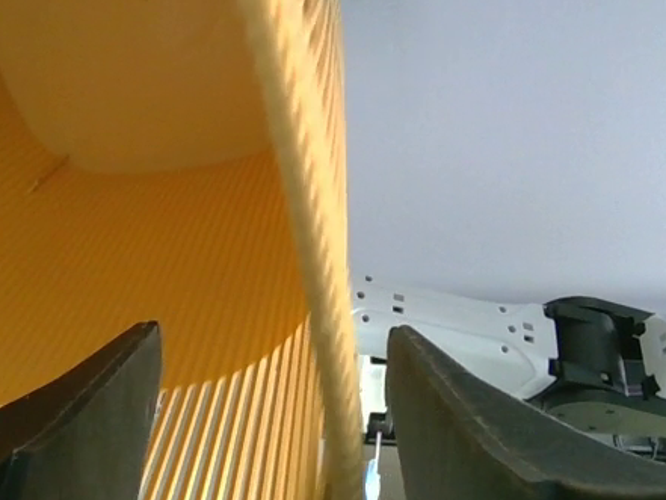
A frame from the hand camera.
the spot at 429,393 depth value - 102 mm
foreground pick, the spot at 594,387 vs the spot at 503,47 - The spot at 594,387
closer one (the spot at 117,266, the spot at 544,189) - The spot at 117,266
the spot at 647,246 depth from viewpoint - 856 mm
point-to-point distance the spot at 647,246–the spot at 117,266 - 783 mm
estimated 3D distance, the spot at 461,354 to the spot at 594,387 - 99 mm
